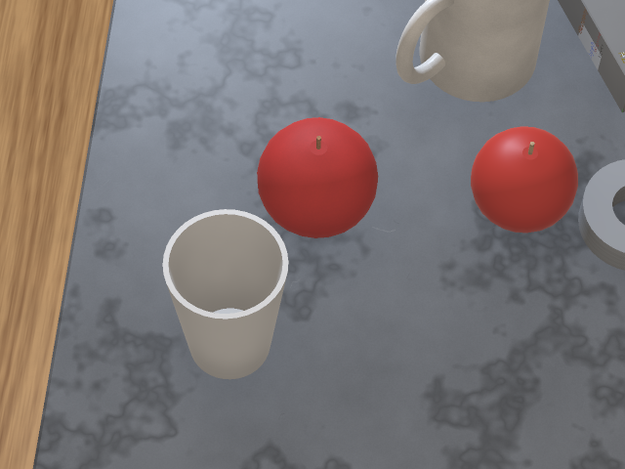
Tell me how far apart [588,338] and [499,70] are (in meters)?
0.172

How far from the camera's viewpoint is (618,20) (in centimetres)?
108.5

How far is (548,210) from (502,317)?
0.066m

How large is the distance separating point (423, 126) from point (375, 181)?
83mm

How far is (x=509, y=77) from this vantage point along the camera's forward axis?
1.074 metres

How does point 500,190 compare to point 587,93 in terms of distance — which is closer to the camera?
point 500,190

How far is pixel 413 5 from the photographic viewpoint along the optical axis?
112.8 cm

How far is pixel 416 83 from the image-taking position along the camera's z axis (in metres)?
1.063

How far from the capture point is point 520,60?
1.064 meters

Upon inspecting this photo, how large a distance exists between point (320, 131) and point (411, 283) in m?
0.104

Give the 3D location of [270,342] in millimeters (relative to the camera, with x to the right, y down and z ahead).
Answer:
(-23, 60, 982)

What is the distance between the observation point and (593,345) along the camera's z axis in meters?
1.008

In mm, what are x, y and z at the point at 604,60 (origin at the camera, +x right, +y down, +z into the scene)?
(179, -107, 1088)

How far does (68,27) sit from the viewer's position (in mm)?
1988

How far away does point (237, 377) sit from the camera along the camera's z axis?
99.2 cm

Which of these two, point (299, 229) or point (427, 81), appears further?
point (427, 81)

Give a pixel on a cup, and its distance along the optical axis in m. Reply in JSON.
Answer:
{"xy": [227, 281], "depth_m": 0.991}

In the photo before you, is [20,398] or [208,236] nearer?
[208,236]
